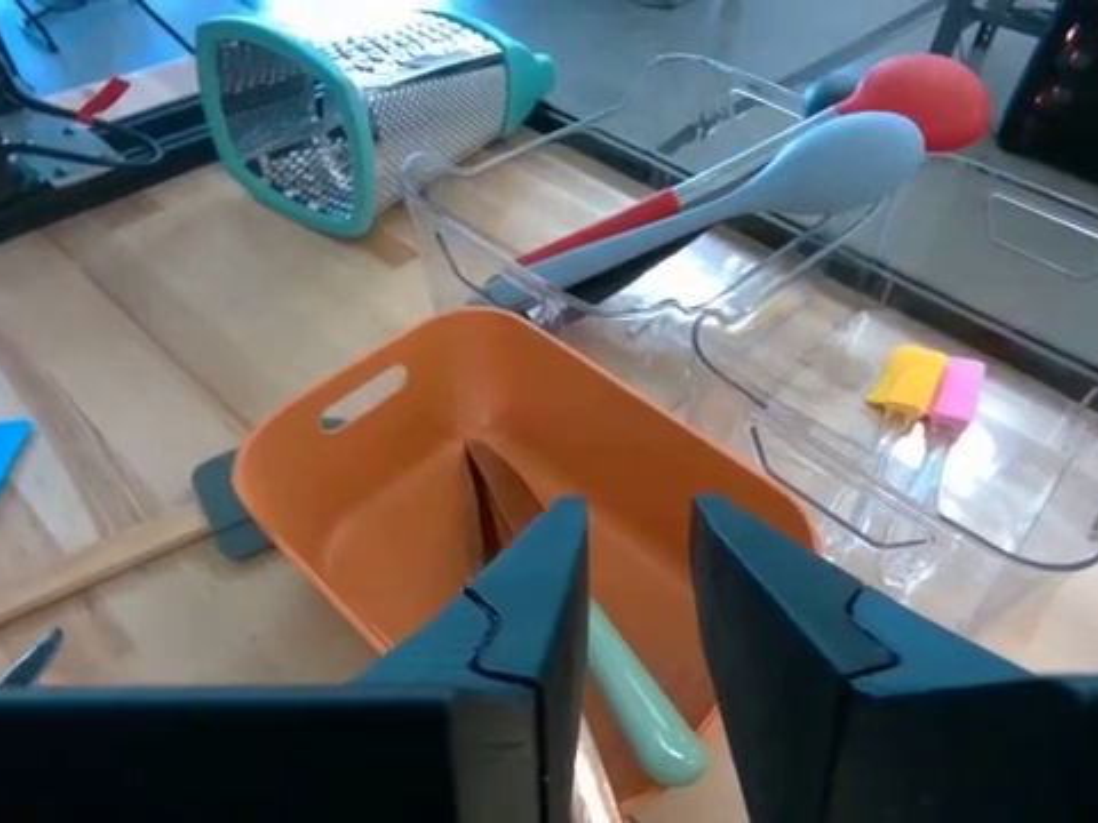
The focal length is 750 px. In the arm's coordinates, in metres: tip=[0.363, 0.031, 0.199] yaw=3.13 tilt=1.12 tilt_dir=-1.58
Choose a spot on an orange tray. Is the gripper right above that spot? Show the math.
Orange tray: at (426, 467)
Where the gripper would land: (620, 796)
Gap right in the picture ≈ -0.090 m
Gap up in the picture ≈ 0.171 m
Picture right, in the arm's axes = (cos(yaw), sin(yaw)) = (cos(3.13), sin(3.13)) = (-1.000, 0.012)
Picture up, in the arm's axes = (-sin(yaw), cos(yaw)) = (-0.012, -1.000)
Move = gap right * picture right + gap up * picture up = -0.090 * (-1.000, 0.012) + 0.171 * (-0.012, -1.000) = (0.088, -0.172) m
New position = tip + move = (0.363, 0.031) + (0.088, -0.172) = (0.451, -0.141) m
Distance to move = sqrt(0.088^2 + (-0.172)^2) = 0.193 m
Lined up (within 0.02 m)? 0.193 >= 0.02, so no
